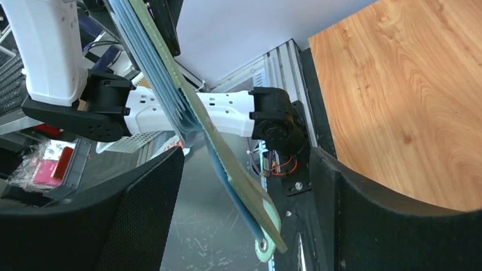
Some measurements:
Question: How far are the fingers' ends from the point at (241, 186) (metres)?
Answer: It measures 0.040 m.

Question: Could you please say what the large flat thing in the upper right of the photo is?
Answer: It is a light brown wooden surface, like a tabletop.

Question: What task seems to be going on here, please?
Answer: Holding a thin, flat greenish object

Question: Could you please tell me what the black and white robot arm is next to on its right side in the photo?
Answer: It is next to a wooden surface.

